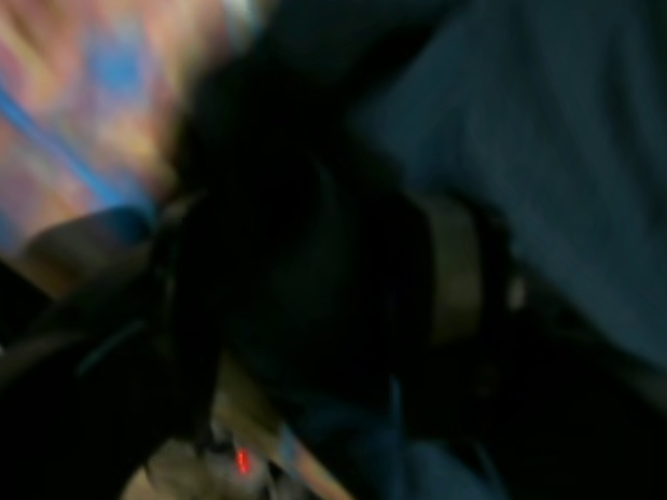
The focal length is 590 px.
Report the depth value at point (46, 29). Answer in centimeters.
roughly 13.7 cm

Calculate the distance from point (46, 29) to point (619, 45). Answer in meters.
roughly 0.164 m

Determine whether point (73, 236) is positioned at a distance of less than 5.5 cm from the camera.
no

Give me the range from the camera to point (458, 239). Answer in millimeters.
roughly 91 mm

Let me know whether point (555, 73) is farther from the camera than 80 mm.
yes

